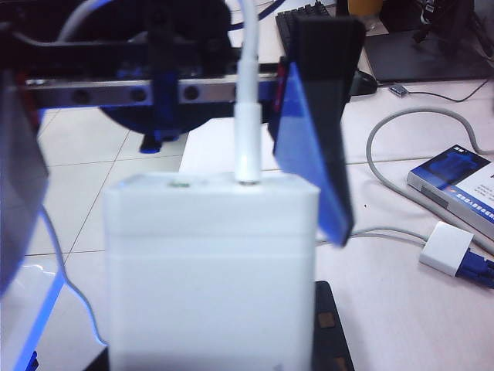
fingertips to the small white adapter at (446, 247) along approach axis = 24.6 cm
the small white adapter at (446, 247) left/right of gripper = right
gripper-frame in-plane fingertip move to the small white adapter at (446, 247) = right by 22.5 cm, down by 18.9 cm
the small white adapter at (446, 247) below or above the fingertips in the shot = above
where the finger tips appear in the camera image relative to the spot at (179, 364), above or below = above
